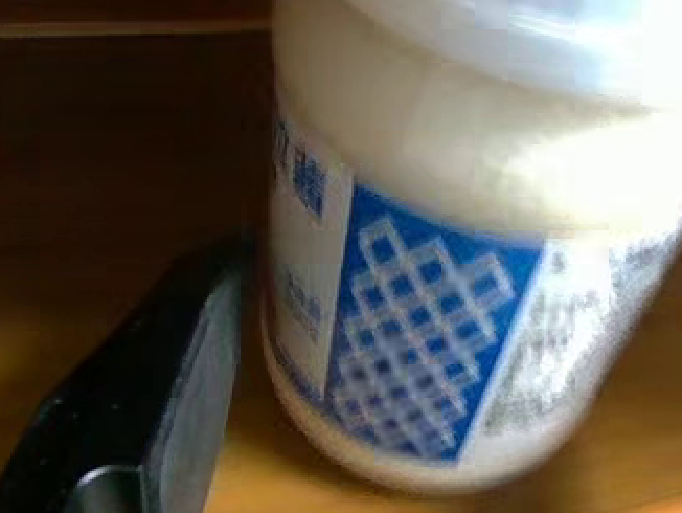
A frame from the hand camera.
measured depth of point x=316, y=179 ... 9.3 cm
range to the white bottle @ x=538, y=82 ... 7.0 cm
point x=593, y=298 z-depth ... 9.4 cm
point x=352, y=438 observed depth ... 11.4 cm
point x=352, y=65 range from camera ... 8.0 cm
measured depth of point x=641, y=151 ... 7.7 cm
camera depth of point x=329, y=93 ... 8.4 cm
